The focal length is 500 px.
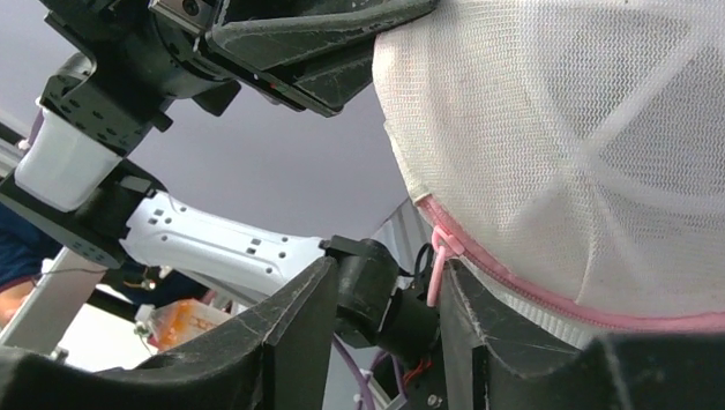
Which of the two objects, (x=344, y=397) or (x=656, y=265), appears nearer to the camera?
(x=656, y=265)

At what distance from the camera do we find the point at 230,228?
0.498 m

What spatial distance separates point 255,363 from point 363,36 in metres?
0.108

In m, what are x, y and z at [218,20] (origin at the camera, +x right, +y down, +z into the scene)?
(-0.048, -0.062, 0.172)

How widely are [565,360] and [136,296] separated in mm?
1449

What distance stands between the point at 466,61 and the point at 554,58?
2.2cm

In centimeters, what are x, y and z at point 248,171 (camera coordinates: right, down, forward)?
(-16.5, -4.9, 75.5)

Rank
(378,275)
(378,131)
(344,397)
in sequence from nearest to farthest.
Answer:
(378,275)
(344,397)
(378,131)

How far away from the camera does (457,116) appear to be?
127 mm

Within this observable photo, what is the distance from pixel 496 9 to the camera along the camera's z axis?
0.386ft

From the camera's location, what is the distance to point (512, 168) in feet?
0.396

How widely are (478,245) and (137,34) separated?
208 mm

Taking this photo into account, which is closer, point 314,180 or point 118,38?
point 118,38

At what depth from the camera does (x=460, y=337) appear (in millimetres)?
87

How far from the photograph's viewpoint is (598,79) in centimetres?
10.6

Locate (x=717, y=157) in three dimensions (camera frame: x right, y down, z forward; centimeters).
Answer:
(7.9, -1.1, 10.4)

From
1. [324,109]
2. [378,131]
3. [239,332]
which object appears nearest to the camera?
[239,332]

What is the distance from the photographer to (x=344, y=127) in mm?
724

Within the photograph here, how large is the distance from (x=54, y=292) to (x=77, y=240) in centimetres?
51.1

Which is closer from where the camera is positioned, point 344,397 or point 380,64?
point 380,64

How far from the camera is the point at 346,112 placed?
0.711 m

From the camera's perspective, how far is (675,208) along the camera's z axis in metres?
0.108

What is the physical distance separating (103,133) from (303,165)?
44.5cm
